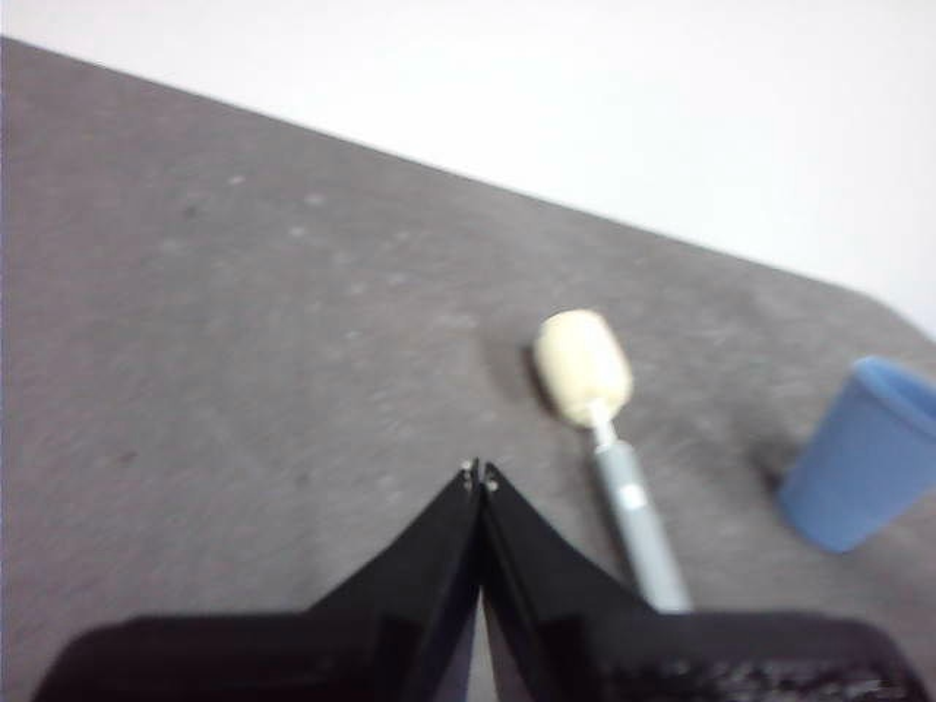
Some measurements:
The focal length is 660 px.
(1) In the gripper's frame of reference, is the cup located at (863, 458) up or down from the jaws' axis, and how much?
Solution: 12.5cm down.
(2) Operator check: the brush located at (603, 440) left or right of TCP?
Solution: Right.
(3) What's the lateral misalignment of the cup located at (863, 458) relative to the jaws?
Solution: 22.7cm right.
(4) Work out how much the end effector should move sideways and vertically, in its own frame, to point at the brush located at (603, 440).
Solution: 7.6cm right and 12.0cm down.
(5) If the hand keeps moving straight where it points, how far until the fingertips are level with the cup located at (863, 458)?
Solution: 23.3cm.
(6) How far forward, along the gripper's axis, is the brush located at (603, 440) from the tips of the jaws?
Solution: 24.4cm.
